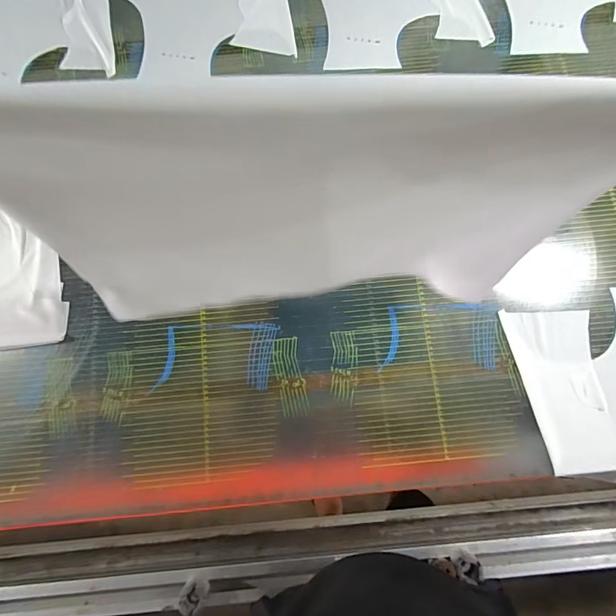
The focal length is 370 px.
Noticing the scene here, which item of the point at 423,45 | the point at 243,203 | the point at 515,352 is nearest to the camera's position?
the point at 243,203

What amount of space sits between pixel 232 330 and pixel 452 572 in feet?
1.611

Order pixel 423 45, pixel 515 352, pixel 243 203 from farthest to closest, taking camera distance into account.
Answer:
1. pixel 423 45
2. pixel 515 352
3. pixel 243 203

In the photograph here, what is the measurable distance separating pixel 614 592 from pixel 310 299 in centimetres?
161.7

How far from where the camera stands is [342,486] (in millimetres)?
606

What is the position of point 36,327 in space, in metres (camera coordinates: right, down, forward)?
(-0.494, 0.034, 0.664)

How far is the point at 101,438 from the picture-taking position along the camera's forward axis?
24.45 inches

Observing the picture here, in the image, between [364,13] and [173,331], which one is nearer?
[173,331]

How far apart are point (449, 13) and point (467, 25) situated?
5.0 cm

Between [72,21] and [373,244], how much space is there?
0.908 metres

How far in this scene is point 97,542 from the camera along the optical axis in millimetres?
601

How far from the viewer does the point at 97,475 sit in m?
0.612

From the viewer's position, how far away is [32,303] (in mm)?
674

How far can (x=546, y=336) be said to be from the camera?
0.657m

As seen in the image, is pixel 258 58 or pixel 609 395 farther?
pixel 258 58

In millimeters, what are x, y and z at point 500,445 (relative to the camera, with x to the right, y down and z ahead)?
(320, 227, 625)

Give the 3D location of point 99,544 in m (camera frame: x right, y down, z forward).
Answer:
(-0.334, 0.377, 0.599)

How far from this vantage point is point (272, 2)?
0.820m

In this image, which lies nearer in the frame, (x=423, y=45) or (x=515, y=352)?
(x=515, y=352)

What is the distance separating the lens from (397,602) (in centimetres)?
34.8

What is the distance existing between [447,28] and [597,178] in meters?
0.637

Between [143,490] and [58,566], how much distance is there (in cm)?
15.5

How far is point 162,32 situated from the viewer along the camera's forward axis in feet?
2.682
